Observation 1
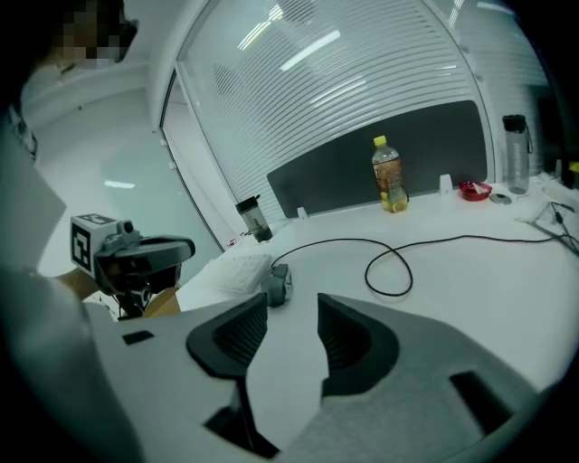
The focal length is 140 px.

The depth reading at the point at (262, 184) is 27.4 inches.
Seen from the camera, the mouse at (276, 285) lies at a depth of 9.5 inches.
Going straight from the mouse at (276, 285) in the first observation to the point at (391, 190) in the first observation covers 14.3 inches.
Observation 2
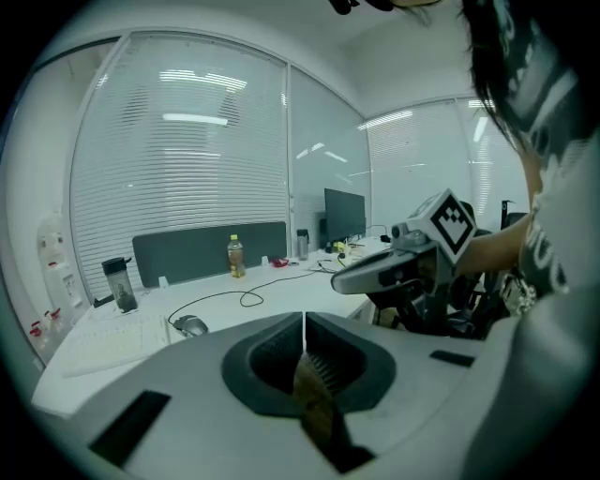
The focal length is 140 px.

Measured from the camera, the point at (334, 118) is 44.4 inches away.
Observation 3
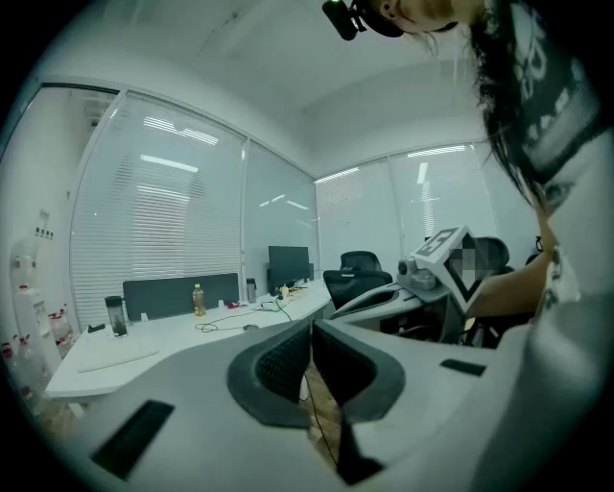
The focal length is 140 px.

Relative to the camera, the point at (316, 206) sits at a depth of 90.2 inches.
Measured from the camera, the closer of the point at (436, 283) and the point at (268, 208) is the point at (436, 283).
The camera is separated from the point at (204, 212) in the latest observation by 37.6 inches.
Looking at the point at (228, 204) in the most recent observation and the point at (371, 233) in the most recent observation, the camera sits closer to the point at (228, 204) in the most recent observation.
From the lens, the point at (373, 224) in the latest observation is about 70.7 inches away.
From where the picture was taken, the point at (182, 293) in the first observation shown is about 18.6 inches away.
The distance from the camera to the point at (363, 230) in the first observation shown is 13.4 inches.
